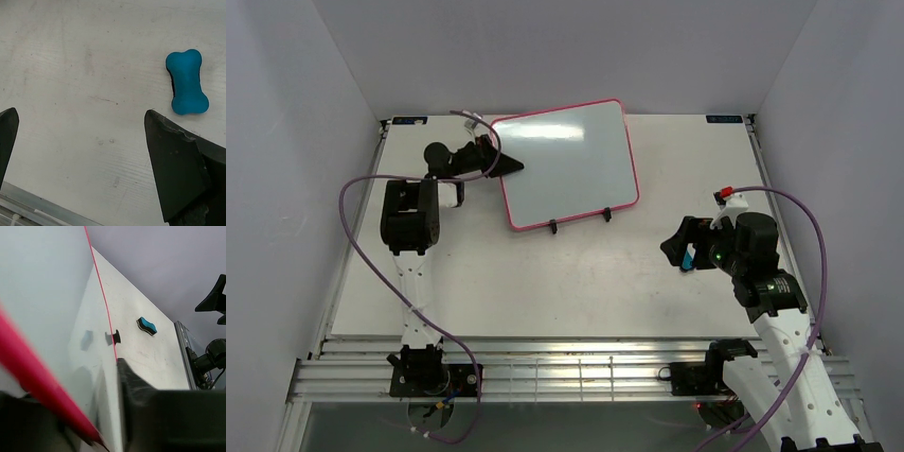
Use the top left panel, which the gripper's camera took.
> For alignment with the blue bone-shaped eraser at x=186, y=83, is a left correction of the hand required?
No
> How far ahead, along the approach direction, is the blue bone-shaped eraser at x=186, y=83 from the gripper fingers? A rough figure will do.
Something like 9 centimetres.
